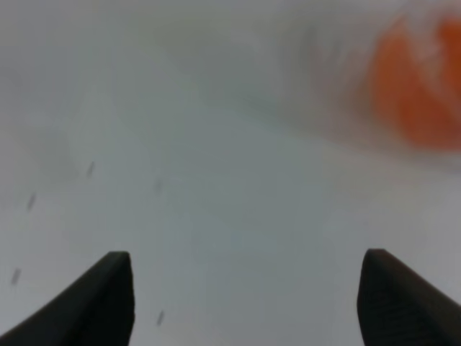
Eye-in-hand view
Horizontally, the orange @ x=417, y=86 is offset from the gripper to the right.
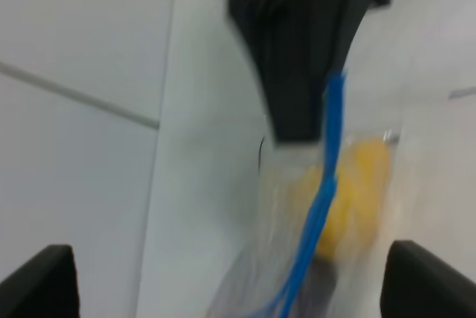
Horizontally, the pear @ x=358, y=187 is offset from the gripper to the right.
